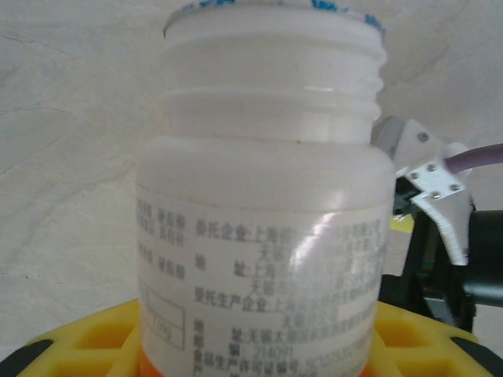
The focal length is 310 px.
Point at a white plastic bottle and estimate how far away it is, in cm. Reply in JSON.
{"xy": [264, 192], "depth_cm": 4.8}
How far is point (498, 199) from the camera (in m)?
0.371
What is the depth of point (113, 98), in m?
0.275
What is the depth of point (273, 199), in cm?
4.7
